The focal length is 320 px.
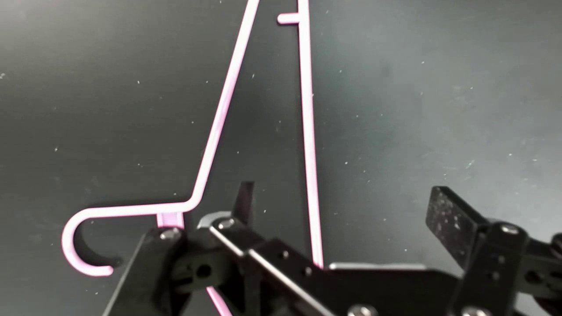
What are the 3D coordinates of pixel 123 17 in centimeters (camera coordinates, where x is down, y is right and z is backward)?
(-10.4, -11.6, -23.4)

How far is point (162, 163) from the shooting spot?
24.4 centimetres

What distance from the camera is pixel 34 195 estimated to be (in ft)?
0.83

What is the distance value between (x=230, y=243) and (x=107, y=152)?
185 millimetres

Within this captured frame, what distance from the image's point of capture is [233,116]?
0.779 feet

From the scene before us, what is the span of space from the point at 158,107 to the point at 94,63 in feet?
0.19

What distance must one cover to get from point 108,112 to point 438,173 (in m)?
0.25

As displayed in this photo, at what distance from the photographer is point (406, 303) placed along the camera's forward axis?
8.3cm

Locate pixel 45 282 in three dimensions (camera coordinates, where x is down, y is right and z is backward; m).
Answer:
(0.099, -0.191, -0.261)

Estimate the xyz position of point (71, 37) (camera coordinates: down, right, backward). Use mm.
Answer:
(-91, -156, -237)

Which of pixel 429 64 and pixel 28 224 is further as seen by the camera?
pixel 28 224

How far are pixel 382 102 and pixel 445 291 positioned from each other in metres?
0.17

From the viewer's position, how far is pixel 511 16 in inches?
8.84

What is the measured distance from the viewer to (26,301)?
0.865 feet

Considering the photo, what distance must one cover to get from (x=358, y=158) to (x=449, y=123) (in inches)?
2.76

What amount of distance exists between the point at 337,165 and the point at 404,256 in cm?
8.7

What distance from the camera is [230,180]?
24.3cm

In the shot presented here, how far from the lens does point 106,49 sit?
0.24 meters

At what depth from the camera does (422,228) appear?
0.24 meters
